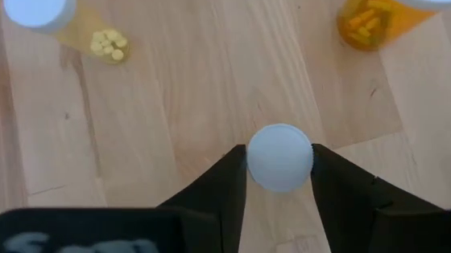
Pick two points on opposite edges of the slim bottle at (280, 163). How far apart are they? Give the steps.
True size ≈ 2.5 cm
Edges: (280, 124), (280, 191)
Apparent size = 191 - 124 = 67 px
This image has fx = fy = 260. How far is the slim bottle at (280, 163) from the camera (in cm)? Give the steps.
Depth = focal length * true size / apparent size = 260 * 2.5 / 67 = 9.7 cm
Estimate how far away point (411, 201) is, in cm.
6.1
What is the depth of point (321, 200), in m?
0.09
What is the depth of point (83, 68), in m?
0.17
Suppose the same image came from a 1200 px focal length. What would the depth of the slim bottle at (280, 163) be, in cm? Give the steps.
Depth = focal length * true size / apparent size = 1200 * 2.5 / 67 = 44.8 cm
